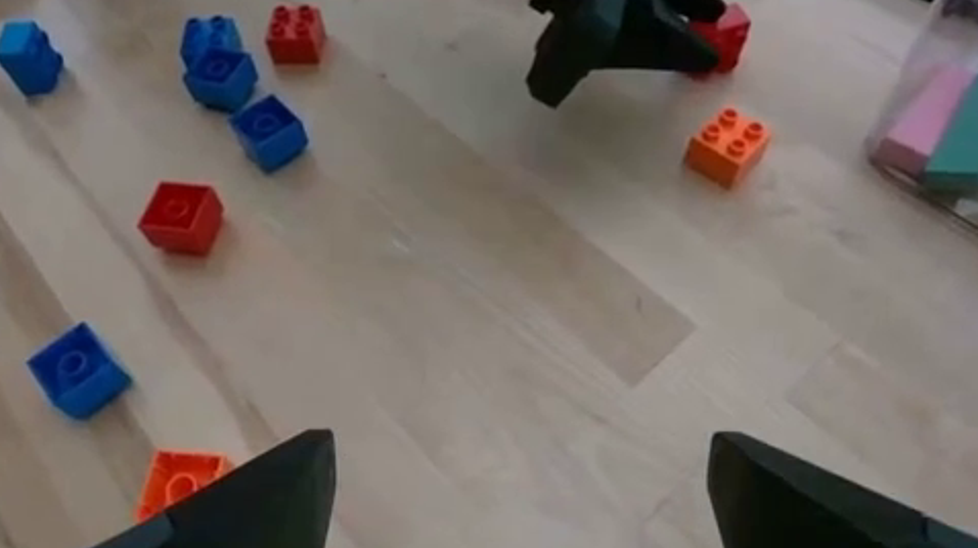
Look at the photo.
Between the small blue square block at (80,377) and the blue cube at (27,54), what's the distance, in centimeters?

roughly 24.7 cm

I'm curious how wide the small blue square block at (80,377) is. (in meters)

roughly 0.033 m

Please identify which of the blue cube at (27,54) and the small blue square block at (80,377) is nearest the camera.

The small blue square block is closer to the camera.

